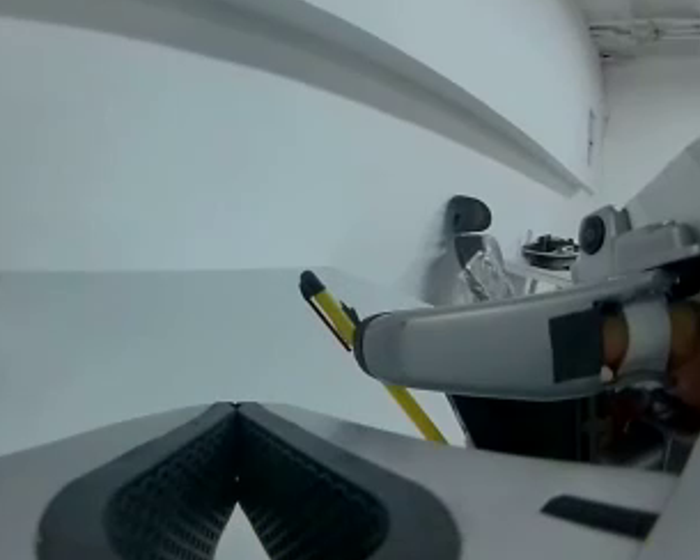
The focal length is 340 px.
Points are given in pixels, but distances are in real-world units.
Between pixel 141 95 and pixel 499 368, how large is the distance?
80.7 cm

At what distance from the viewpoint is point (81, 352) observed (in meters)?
0.368

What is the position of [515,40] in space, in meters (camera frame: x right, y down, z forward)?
(0.891, -1.122, 1.513)

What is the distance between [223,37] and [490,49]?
1.184 metres

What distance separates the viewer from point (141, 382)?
363 millimetres

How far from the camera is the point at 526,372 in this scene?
100 mm

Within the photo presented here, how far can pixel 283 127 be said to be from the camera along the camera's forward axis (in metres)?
0.874

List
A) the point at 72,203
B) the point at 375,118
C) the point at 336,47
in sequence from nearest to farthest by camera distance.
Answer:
the point at 72,203, the point at 336,47, the point at 375,118

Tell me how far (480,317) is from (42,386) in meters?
0.432

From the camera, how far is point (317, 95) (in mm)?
927

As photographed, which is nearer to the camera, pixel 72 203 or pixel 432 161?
pixel 72 203

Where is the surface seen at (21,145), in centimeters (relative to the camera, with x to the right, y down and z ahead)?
(-62.7, -26.2, 44.1)

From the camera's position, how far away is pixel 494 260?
1.610 m

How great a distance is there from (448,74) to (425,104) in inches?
6.72

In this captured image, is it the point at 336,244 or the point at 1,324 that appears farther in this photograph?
the point at 336,244

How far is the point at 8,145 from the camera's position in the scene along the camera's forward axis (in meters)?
0.420

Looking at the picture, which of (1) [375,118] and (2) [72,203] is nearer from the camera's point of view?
(2) [72,203]

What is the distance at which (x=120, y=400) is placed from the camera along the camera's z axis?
321 millimetres

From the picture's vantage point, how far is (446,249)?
162.6cm

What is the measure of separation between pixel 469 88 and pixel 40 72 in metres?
1.389

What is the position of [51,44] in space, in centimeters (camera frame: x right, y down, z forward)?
(-56.2, -47.8, 41.9)

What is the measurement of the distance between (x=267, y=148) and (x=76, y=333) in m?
0.663

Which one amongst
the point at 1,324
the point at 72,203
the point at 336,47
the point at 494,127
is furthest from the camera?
the point at 494,127
